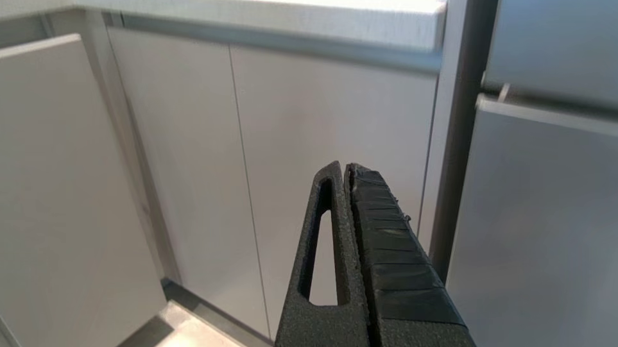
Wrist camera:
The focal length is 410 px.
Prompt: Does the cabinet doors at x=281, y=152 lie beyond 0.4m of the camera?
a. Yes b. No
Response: a

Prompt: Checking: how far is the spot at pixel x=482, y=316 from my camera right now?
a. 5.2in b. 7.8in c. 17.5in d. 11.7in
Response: c

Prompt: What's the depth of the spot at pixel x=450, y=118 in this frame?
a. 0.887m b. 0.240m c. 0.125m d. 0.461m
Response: d

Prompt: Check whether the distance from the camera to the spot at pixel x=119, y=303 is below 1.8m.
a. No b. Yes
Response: b

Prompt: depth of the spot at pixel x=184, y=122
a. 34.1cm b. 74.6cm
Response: b

